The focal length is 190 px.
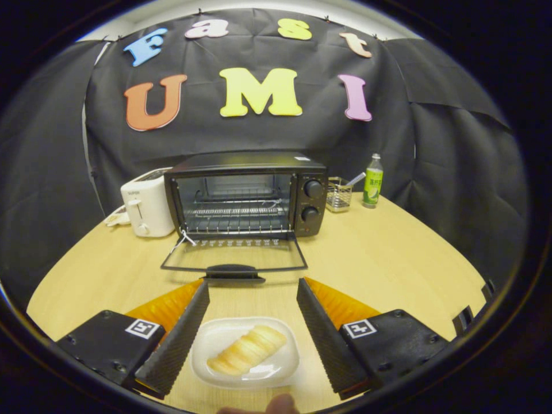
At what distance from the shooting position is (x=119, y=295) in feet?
0.742

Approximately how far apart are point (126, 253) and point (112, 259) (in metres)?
0.046

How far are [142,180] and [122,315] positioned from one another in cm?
46.4

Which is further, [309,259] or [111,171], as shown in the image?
[111,171]

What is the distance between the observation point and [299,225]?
40.7 cm

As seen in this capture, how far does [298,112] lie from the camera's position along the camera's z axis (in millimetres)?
718

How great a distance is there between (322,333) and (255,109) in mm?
825

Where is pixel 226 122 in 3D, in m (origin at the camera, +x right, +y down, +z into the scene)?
(-0.192, -0.400, 0.678)

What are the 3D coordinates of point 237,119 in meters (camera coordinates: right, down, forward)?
(-0.146, -0.412, 0.685)

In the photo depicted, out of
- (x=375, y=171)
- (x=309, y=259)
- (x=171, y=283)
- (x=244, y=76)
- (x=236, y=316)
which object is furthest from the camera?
(x=244, y=76)

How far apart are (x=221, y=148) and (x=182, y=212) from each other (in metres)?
0.432

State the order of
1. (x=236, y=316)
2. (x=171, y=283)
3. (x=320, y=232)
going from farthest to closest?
(x=320, y=232), (x=171, y=283), (x=236, y=316)

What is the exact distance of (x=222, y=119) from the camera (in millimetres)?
672

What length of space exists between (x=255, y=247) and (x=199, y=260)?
12.8 centimetres

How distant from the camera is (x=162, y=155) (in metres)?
0.662

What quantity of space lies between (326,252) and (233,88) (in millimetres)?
794

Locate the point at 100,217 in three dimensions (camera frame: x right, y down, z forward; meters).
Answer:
(-0.919, 0.048, 0.669)

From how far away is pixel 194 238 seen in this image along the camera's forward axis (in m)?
0.395

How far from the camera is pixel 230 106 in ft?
2.177

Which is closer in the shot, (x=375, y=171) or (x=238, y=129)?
(x=375, y=171)

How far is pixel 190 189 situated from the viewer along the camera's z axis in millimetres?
437

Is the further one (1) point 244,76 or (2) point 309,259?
(1) point 244,76

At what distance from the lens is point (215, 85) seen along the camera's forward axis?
61.9 cm
